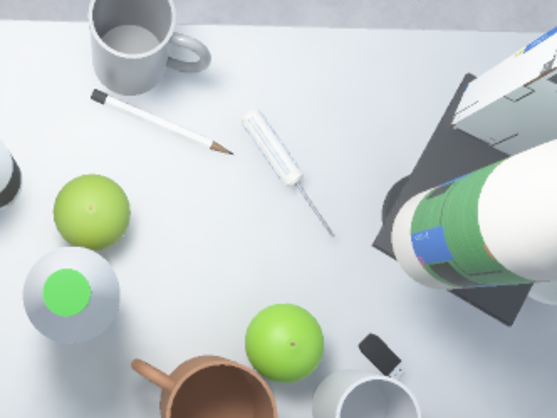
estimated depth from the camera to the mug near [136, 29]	76 cm
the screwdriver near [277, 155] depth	75 cm
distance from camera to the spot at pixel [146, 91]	75 cm
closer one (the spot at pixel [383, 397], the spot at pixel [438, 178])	The spot at pixel [438, 178]
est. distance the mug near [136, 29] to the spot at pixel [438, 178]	30 cm
